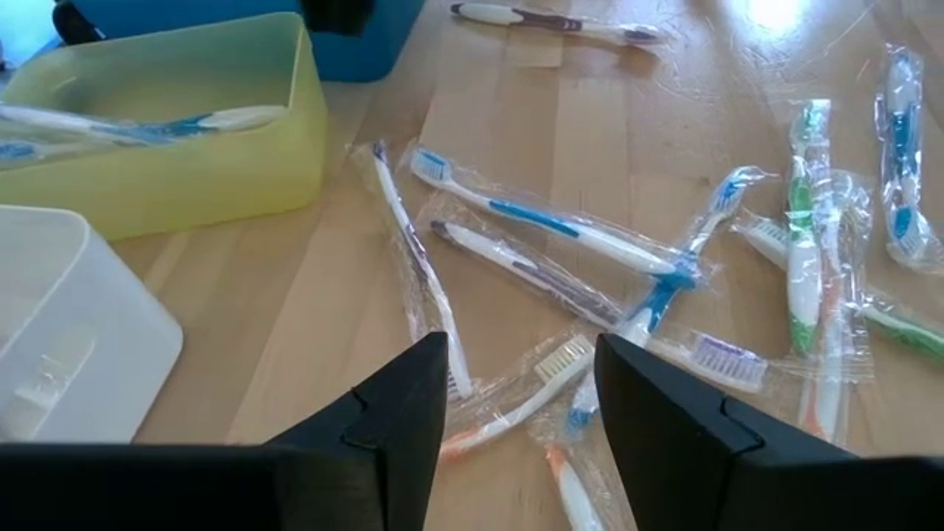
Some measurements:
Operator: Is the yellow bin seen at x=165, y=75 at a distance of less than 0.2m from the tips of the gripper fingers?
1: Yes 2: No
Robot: 2
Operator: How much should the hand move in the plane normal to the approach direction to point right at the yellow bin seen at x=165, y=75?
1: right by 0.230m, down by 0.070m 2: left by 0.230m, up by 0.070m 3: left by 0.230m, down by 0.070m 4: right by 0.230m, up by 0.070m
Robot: 2
